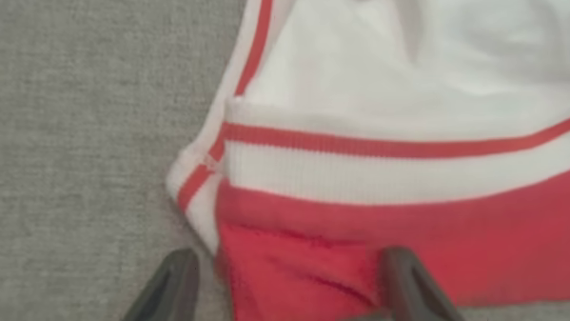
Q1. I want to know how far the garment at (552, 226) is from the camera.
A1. approx. 116 mm

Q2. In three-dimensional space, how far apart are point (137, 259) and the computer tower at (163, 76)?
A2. There isn't a computer tower in this view.

